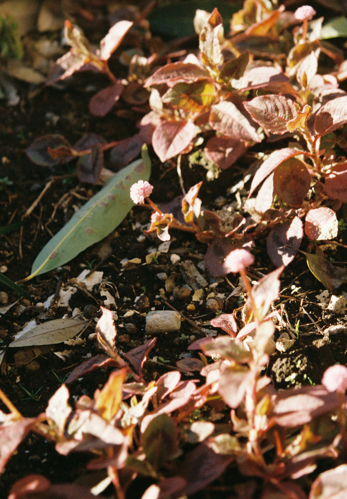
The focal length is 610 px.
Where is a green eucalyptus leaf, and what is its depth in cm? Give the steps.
Location: (93, 218)
Edges: (28, 279), (149, 159)
Size in the image = sqrt((149 - 28)^2 + (279 - 159)^2) = 170 px
True size ≈ 7.6 cm
Depth = focal length * true size / size in the image = 610 * 7.6 / 170 = 27.3 cm
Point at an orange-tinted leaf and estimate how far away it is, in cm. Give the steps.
Location: (177, 74)
Edges: (147, 80), (207, 70)
Size in the image = sqrt((207 - 147)^2 + (80 - 70)^2) = 61 px
True size ≈ 2.6 cm
Depth = focal length * true size / size in the image = 610 * 2.6 / 61 = 26.0 cm
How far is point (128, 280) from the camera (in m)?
0.258
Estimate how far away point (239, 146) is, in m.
0.274
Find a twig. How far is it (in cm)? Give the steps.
Location: (185, 318)
Edges: (161, 299), (206, 335)
Size in the image = sqrt((206 - 161)^2 + (335 - 299)^2) = 58 px
True size ≈ 2.2 cm
Depth = focal length * true size / size in the image = 610 * 2.2 / 58 = 23.1 cm
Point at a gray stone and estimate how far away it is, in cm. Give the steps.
Location: (162, 322)
Edges: (146, 324), (180, 320)
Size in the image = sqrt((180 - 146)^2 + (324 - 320)^2) = 34 px
True size ≈ 1.3 cm
Depth = focal length * true size / size in the image = 610 * 1.3 / 34 = 23.3 cm
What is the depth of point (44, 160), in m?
0.300
